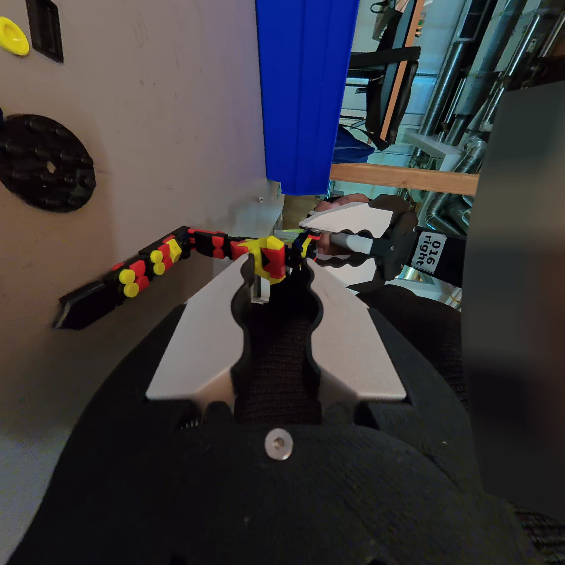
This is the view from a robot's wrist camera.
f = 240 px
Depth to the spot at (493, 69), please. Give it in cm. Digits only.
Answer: 361.9
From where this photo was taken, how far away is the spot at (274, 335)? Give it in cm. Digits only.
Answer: 26.0
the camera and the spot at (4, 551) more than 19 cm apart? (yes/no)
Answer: No
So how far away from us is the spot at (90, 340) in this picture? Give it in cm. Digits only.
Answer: 11.7
